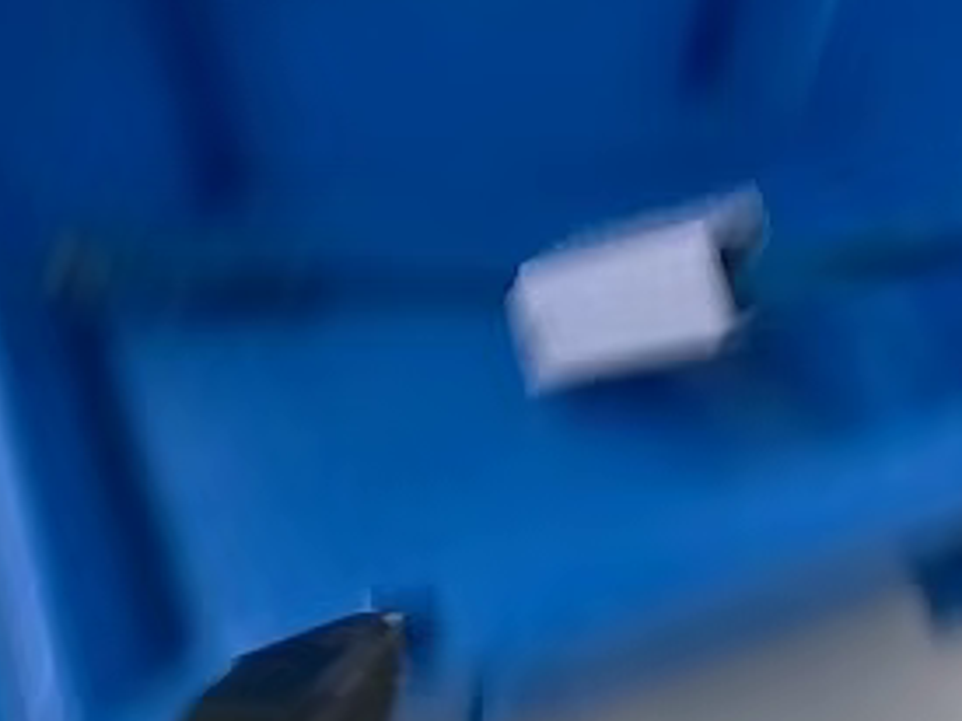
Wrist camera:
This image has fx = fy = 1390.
real length of the coupler, in inches? Tell me briefly.

About 1.4 in, I think.

the coupler, width
[inches] Answer in a sentence.

That'd be about 0.9 in.

What's the depth to the coupler, in inches? Answer in a sentence.

The coupler sits about 8.3 in away.

